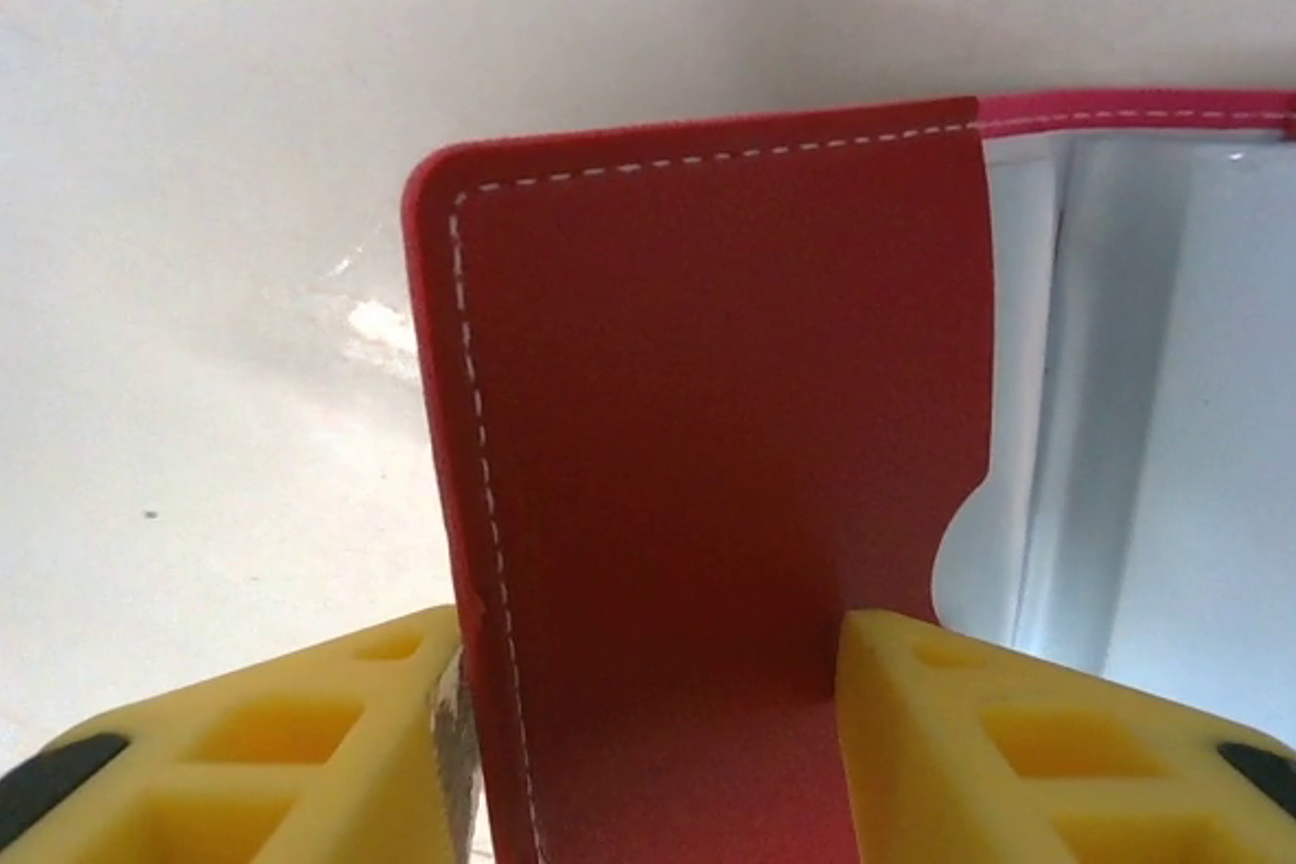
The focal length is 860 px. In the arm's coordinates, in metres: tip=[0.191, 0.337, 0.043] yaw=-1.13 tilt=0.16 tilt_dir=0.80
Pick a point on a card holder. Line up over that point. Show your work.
Card holder: at (701, 427)
Spot straight below the gripper: (667, 646)
Gap right in the image: about 0.003 m
Gap up in the image: about 0.026 m
Image right, in the arm's axes = (cos(yaw), sin(yaw)) = (cos(-1.13), sin(-1.13)) = (0.427, -0.904)
Image up, in the arm's axes = (-sin(yaw), cos(yaw)) = (0.904, 0.427)
Move = gap right * image right + gap up * image up = 0.003 * (0.427, -0.904) + 0.026 * (0.904, 0.427) = (0.025, 0.008) m
Goal = tip + move = (0.191, 0.337) + (0.025, 0.008) = (0.216, 0.345) m
Distance to move = sqrt(0.025^2 + 0.008^2) = 0.026 m
Lined up already (within 0.02 m)? 0.026 >= 0.02, so no
